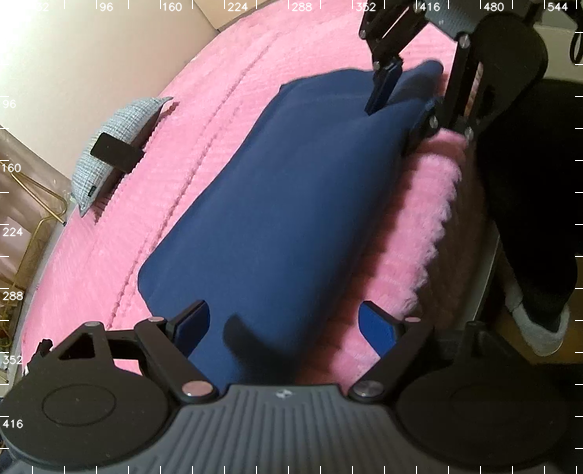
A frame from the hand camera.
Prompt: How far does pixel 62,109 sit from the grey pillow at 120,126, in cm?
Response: approximately 71.3cm

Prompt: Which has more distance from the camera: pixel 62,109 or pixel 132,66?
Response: pixel 132,66

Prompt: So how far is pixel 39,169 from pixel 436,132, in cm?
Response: approximately 190.6cm

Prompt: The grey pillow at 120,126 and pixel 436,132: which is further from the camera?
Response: the grey pillow at 120,126

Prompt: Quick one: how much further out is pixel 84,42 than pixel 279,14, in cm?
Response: approximately 14.2cm

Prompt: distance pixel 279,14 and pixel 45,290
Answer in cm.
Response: approximately 135.2cm

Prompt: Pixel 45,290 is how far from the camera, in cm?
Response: approximately 84.0cm

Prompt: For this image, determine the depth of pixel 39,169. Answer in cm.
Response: approximately 120.6cm

